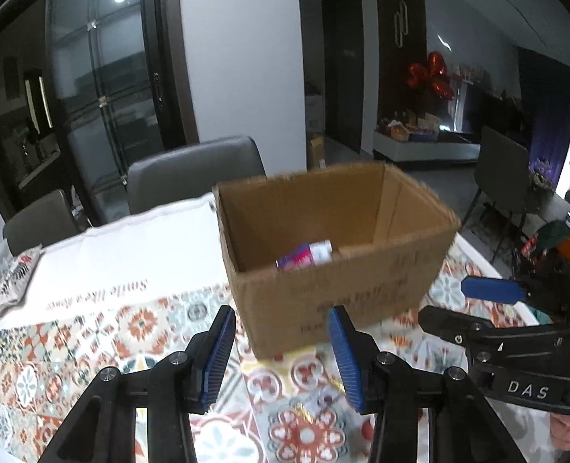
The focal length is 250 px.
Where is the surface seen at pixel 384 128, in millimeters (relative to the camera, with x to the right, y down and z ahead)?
(969, -1014, 2134)

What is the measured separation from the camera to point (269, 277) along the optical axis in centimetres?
16.8

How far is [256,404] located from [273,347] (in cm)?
6.9

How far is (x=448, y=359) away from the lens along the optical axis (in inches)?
9.04

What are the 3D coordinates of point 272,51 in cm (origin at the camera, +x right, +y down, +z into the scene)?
(-5.9, -91.7, 101.3)

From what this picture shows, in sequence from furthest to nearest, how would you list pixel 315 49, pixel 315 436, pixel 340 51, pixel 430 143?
pixel 315 49, pixel 340 51, pixel 430 143, pixel 315 436

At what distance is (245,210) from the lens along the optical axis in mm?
294

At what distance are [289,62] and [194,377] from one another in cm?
137.0

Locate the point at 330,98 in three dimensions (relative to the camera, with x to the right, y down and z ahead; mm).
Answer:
(621, -1845, 3037)

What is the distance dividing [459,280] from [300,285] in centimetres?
31.4

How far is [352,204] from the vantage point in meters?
0.337

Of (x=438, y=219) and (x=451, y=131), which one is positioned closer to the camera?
(x=438, y=219)

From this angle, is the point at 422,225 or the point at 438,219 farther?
the point at 422,225

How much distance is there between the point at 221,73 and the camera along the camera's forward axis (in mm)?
1011

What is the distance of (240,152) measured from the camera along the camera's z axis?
0.611 m

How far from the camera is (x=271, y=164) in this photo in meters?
1.397

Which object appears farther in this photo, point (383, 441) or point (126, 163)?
point (126, 163)

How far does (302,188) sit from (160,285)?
0.880ft

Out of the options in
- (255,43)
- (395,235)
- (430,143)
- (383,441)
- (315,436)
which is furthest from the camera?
(430,143)

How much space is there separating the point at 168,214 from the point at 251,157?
0.253 m

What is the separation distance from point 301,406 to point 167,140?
1.362m

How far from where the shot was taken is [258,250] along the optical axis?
0.338 meters

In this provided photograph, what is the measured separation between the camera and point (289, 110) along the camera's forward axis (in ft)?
4.059
